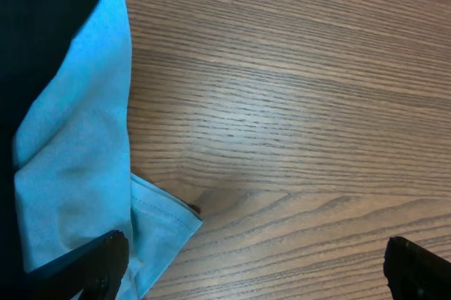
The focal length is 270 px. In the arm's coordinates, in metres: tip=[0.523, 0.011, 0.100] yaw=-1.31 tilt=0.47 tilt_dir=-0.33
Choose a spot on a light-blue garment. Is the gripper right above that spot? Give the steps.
Light-blue garment: pixel (82, 195)
Where the gripper would land: (217, 186)
Gap right in the image ≈ -0.083 m
Gap up in the image ≈ 0.000 m
Image right, in the arm's axes = (cos(yaw), sin(yaw)) = (cos(-1.31), sin(-1.31)) = (0.258, -0.966)
Image up, in the arm's axes = (-sin(yaw), cos(yaw)) = (0.966, 0.258)
Move = gap right × image right + gap up × image up = -0.083 × (0.258, -0.966) + 0.000 × (0.966, 0.258) = (-0.021, 0.080) m
Goal = tip + move = (0.523, 0.011) + (-0.021, 0.080) = (0.502, 0.091) m
Distance to move = √((-0.021)² + 0.080²) = 0.083 m
Lined up (within 0.02 m)? 0.083 ≥ 0.02, so no
